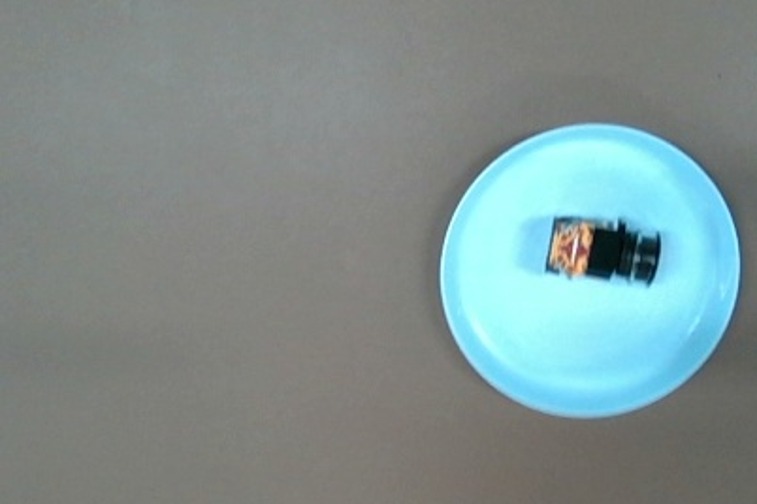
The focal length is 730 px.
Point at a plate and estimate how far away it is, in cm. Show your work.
Pixel: (584, 346)
Opposite edges: (441, 270), (739, 270)
Span in the image = 739 - 441 = 298 px
Physical span: about 18.6 cm
Distance from the camera = focal length * physical span / span in the image = 730 * 18.6 / 298 = 45.6 cm
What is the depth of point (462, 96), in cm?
45.3
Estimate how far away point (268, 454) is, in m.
0.532
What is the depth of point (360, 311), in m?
0.497
